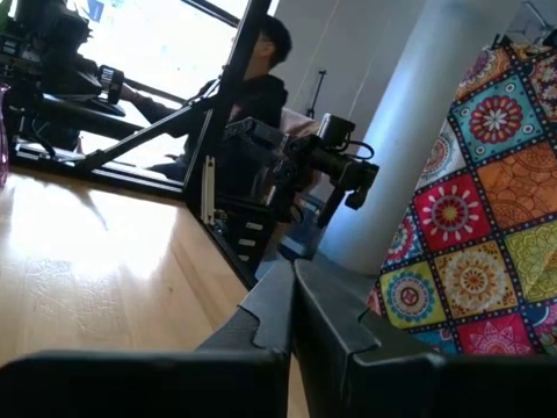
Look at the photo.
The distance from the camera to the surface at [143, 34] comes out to 3.2 m.
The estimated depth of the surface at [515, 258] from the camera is 1.6 m.
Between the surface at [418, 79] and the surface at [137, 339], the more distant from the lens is the surface at [418, 79].
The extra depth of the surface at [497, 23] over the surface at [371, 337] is 3.1 m.
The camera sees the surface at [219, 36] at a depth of 3.5 m.
